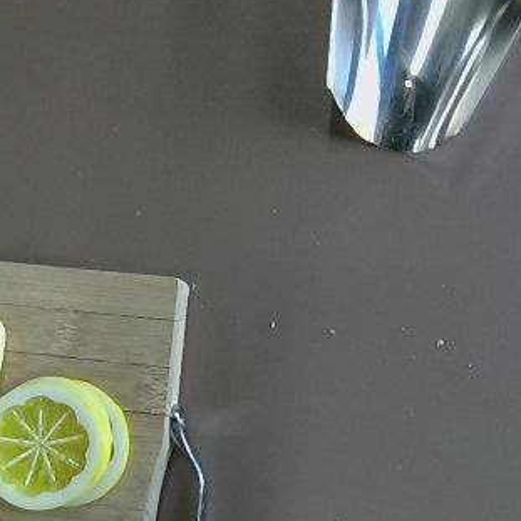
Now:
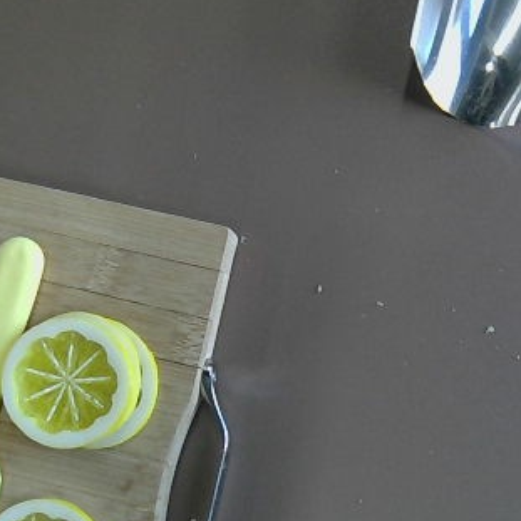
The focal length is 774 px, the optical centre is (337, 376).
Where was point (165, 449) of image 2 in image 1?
[143, 498]
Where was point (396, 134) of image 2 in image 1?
[326, 169]
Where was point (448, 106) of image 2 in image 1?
[371, 136]
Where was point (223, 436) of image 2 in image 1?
[198, 477]
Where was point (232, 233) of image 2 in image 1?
[182, 283]
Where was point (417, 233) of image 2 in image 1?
[359, 260]
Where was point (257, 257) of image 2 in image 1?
[209, 302]
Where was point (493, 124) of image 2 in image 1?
[415, 149]
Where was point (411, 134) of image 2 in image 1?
[340, 168]
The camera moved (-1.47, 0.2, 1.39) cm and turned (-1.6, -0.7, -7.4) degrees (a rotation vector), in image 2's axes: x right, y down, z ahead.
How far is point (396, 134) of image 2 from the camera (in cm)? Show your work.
Match in image 1: (326, 169)
Lens distortion: small
With the camera's turn undone = (326, 169) rotated by (1.6, 0.7, 7.4) degrees = (364, 147)
Parallax in x = 364 − 396 = -32 px
Pixels from centre = 364 − 337 = 27 px
Depth = (focal length × move right − pixels from centre × move ahead) / parallax = (774 × (-1.47) − 27 × 1.39) / (-32) = (-1137.78 − 37.53) / (-32) = -1175.31 / (-32) = 36.7 cm
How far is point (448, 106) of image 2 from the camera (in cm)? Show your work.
Match in image 1: (371, 136)
Lens distortion: small
With the camera's turn undone = (371, 136) rotated by (1.6, 0.7, 7.4) degrees = (413, 119)
Parallax in x = 413 − 448 = -35 px
Pixels from centre = 413 − 337 = 76 px
Depth = (focal length × move right − pixels from centre × move ahead) / parallax = (774 × (-1.47) − 76 × 1.39) / (-35) = (-1137.78 − 105.64) / (-35) = -1243.42 / (-35) = 35.5 cm
